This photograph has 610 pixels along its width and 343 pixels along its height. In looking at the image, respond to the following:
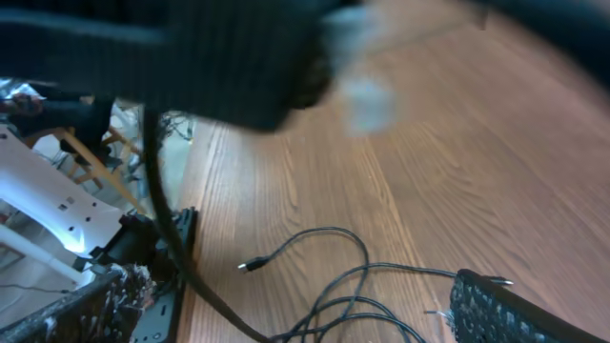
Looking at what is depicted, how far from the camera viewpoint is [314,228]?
1.686 feet

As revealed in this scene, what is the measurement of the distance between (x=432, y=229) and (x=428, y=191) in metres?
0.070

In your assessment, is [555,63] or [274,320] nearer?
[274,320]

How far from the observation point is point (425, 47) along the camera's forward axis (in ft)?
2.694

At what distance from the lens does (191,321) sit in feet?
1.503

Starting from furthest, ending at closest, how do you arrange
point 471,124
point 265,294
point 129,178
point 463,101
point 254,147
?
1. point 129,178
2. point 254,147
3. point 463,101
4. point 471,124
5. point 265,294

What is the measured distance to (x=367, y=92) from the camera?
29.46 inches

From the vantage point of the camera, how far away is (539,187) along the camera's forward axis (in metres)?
0.449

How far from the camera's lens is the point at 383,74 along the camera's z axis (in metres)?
0.786

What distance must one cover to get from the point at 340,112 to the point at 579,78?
1.481ft

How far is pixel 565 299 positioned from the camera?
0.346m

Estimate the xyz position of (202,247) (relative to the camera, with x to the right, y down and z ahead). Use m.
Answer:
(-0.179, 0.139, 0.554)

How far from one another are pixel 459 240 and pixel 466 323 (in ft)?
1.264

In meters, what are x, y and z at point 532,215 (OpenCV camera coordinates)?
(0.317, 0.063, 0.422)

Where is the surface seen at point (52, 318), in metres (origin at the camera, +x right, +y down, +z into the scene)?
(-0.051, 0.030, 0.063)

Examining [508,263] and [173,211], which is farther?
[173,211]

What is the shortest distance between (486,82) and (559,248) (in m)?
0.393

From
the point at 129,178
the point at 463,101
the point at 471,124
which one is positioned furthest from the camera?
the point at 129,178

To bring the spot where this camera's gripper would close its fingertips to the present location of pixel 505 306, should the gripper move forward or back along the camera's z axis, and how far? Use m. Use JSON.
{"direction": "back", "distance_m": 0.023}

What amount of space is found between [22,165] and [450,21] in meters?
0.954

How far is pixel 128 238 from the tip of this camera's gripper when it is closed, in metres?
0.382

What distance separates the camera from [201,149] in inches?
30.84

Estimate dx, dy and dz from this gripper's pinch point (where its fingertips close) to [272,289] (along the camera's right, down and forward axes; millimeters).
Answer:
(-44, 142, 363)

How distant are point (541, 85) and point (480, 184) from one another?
0.290 metres

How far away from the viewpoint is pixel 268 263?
49.1cm

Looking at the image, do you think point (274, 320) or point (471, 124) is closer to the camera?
point (274, 320)

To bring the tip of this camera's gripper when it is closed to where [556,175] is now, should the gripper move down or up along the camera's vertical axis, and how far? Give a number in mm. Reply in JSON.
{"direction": "up", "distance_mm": 26}
